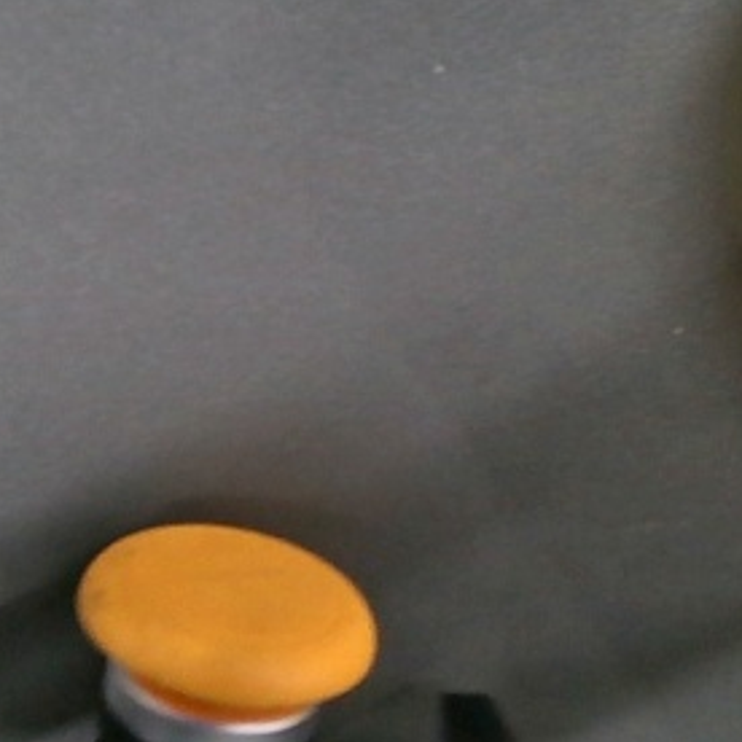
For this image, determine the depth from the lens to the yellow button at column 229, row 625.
It's 13.3 cm away.
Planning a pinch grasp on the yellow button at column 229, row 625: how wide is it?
I'd say 2.6 cm.
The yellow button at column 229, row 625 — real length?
4.0 cm.
